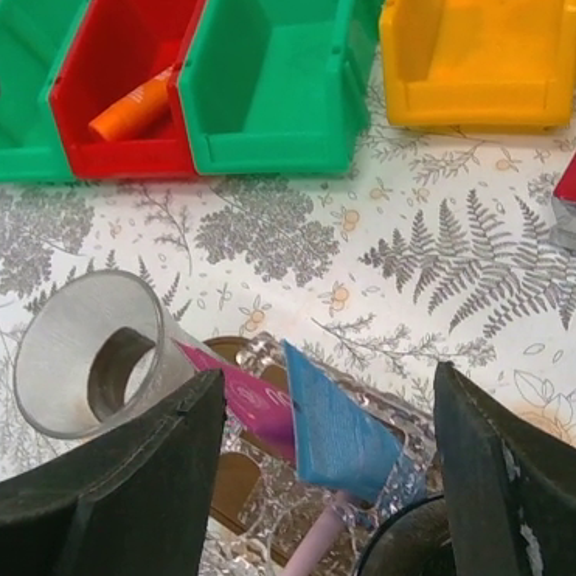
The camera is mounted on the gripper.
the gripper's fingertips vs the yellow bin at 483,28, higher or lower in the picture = lower
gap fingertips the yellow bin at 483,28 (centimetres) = 39.9
